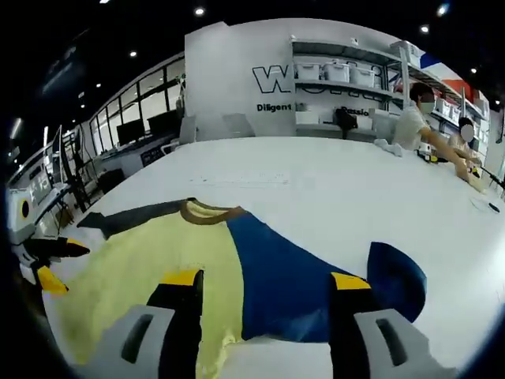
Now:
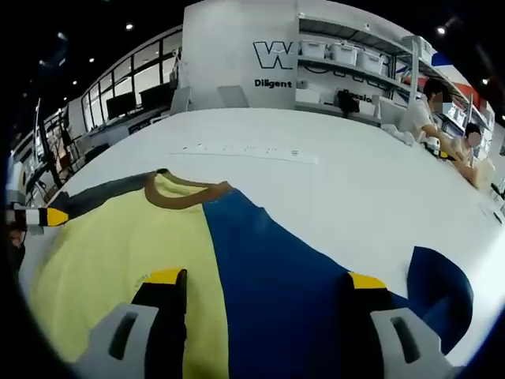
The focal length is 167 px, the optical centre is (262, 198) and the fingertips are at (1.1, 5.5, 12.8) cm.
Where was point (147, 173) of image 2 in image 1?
[178, 200]
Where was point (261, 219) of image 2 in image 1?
[266, 229]
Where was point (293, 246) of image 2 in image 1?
[291, 251]
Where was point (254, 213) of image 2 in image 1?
[261, 226]
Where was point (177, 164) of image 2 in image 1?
[201, 193]
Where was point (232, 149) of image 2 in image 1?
[244, 178]
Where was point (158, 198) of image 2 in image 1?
[193, 218]
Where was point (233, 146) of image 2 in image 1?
[245, 176]
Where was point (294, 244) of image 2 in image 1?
[292, 249]
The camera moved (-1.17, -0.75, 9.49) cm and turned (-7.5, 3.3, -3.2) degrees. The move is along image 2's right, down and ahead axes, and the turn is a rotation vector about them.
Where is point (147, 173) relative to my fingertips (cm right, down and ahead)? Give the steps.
In image 1: (178, 200)
Lens distortion: too large to triangulate
Estimated depth ~ 24.2 cm
Right of the camera ~ -20.4 cm
Down from the camera ~ -4.4 cm
From the fingertips = (right, down, depth) - fingertips = (-20.4, -4.4, 24.2) - (1.1, 5.5, 12.8) = (-21.5, -9.9, 11.4) cm
Would the fingertips close on that exact spot? no
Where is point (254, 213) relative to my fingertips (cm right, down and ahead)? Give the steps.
In image 1: (261, 226)
Lens distortion: small
Corrected for the turn = (261, 226) rotated by (7.5, -3.3, 3.2) degrees = (250, 204)
Shift in y = 204 - 213 = -9 px, too small to triangulate
Estimated depth ~ 16.9 cm
Right of the camera = (x - centre x) * depth / focal length = (254 - 262) * 16.9 / 167 = -0.8 cm
Down from the camera = (y - centre y) * depth / focal length = (213 - 198) * 16.9 / 167 = 1.5 cm
From the fingertips = (right, down, depth) - fingertips = (-0.8, 1.5, 16.9) - (1.1, 5.5, 12.8) = (-1.9, -4.0, 4.1) cm
Would the fingertips close on that exact spot? no
